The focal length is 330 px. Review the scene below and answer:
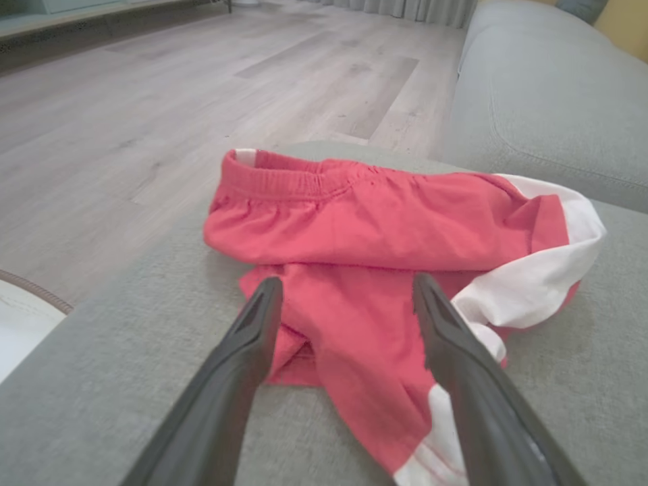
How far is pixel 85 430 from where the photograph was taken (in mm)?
137

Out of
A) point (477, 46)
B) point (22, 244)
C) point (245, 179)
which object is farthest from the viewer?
point (477, 46)

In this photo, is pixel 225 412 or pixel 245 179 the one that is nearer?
pixel 225 412

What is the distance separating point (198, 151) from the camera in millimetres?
1034

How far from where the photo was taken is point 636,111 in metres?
0.493

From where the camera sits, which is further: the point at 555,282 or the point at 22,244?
the point at 22,244

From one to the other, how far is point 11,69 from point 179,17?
4.156 ft

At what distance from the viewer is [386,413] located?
0.386 ft

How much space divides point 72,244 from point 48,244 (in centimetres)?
4.9

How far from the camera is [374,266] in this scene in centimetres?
16.0

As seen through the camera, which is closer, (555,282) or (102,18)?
(555,282)

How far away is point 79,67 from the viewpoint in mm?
1499

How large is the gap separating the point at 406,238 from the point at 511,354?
3.12 inches

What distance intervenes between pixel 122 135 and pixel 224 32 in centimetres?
141.3

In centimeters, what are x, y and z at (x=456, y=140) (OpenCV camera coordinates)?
(24.7, -19.2, 60.8)

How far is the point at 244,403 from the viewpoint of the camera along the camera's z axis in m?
0.074

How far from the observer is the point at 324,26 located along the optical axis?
2.484 m

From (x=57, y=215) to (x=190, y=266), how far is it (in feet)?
2.607

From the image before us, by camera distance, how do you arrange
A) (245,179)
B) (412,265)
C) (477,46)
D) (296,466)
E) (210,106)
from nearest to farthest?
(296,466) < (412,265) < (245,179) < (477,46) < (210,106)

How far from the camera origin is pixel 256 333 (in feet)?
0.266

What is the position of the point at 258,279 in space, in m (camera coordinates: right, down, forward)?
(-0.033, 0.018, 0.170)

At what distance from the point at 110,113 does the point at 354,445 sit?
140.3 centimetres

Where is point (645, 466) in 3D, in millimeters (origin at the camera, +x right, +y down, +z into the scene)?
(133, 93, 117)
